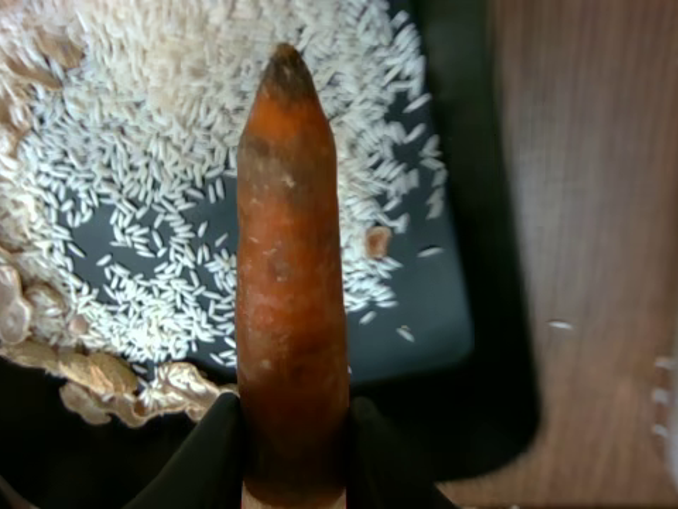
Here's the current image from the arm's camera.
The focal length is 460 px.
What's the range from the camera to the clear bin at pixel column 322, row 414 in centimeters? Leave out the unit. Can't see any clear bin.
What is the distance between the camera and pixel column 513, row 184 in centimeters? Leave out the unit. 14.5
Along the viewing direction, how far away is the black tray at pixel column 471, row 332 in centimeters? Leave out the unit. 16.6
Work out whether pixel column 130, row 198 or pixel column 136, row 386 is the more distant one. pixel column 136, row 386
